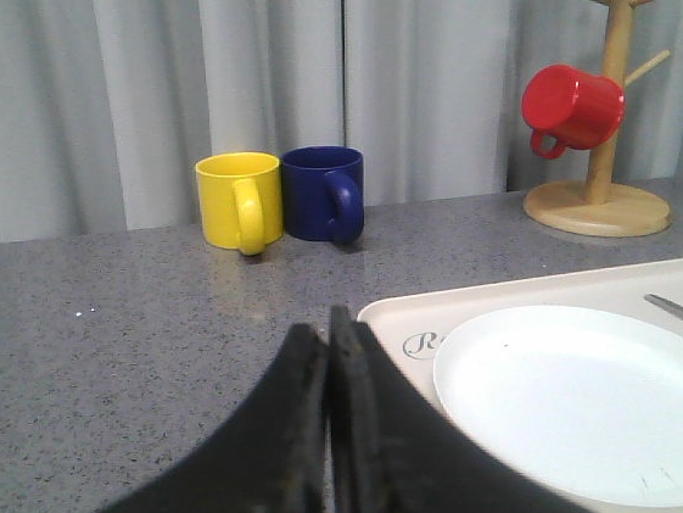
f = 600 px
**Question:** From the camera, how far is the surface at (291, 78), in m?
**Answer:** About 0.657m.

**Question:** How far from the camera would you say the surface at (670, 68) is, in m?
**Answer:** It's roughly 0.724m from the lens.

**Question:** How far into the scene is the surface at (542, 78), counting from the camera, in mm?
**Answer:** Roughly 585mm.

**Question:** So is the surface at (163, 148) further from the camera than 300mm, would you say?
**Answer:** Yes.

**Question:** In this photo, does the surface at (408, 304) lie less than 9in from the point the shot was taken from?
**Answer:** No.

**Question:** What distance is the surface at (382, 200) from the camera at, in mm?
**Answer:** 725mm or so.

